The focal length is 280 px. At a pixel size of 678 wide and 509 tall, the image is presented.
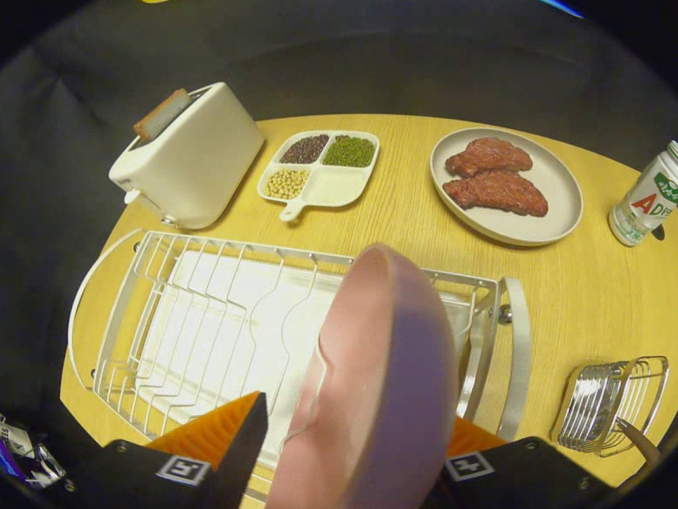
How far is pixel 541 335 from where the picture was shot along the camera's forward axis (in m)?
0.21

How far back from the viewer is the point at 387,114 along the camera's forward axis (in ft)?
1.44

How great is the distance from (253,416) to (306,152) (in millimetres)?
395

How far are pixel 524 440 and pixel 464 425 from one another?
3.4cm

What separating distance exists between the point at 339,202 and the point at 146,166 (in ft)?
0.78

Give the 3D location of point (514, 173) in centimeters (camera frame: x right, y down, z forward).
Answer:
(22.2, -12.4, 29.8)

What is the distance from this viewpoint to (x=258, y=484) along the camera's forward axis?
192 millimetres

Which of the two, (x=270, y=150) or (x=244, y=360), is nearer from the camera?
(x=244, y=360)

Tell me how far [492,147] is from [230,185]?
0.37 m

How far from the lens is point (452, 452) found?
0.07m

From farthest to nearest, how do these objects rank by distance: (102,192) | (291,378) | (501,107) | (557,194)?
(102,192) → (501,107) → (557,194) → (291,378)

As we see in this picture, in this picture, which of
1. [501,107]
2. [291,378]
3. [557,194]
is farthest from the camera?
[501,107]

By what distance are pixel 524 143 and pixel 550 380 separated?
34.8cm

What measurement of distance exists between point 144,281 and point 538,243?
1.693 ft

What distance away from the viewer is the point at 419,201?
325 millimetres

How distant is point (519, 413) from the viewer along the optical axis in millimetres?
94

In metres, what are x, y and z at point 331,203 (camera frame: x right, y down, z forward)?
(-0.009, -0.072, 0.340)

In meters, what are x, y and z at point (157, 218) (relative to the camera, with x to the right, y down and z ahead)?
(-0.326, -0.085, 0.436)

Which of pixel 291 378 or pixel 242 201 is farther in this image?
pixel 242 201

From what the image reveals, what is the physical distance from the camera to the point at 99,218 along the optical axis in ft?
2.29

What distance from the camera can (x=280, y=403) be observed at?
23.4 centimetres

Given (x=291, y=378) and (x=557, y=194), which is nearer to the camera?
(x=291, y=378)

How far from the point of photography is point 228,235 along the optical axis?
372 mm
